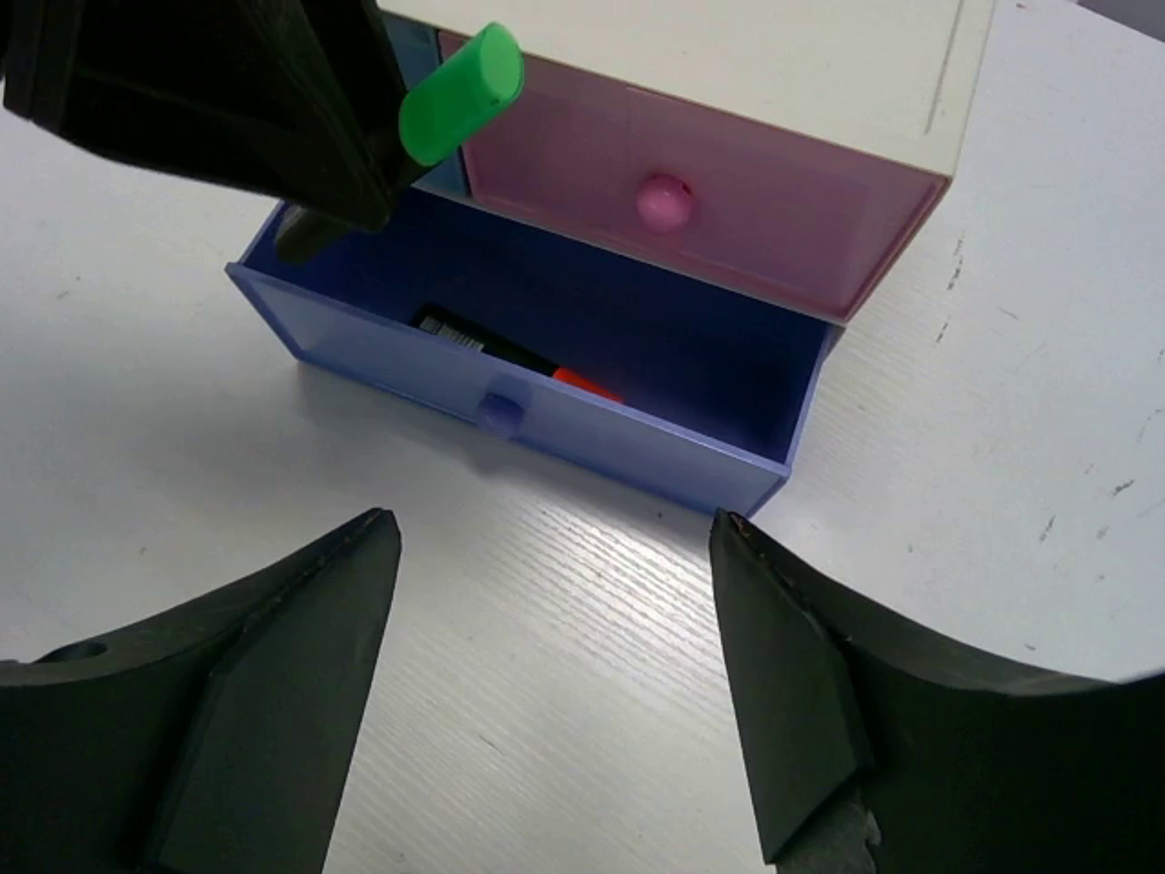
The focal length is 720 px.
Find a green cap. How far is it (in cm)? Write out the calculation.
Location: (476, 82)
Endpoints: (404, 146), (518, 47)
Apparent size = sqrt((518 - 404)^2 + (146 - 47)^2) = 151 px
Actual size: about 3.9 cm
Distance from the camera = focal length * actual size / apparent size = 720 * 3.9 / 151 = 18.6 cm
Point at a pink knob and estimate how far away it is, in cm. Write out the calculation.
Location: (665, 201)
Endpoints: (665, 175), (665, 232)
Apparent size = 232 - 175 = 57 px
Actual size: about 1.7 cm
Distance from the camera = focal length * actual size / apparent size = 720 * 1.7 / 57 = 21.5 cm
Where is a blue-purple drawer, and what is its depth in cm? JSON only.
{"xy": [710, 365], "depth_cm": 34.3}
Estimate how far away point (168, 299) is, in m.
0.35
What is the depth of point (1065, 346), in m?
0.35
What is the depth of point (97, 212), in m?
0.37
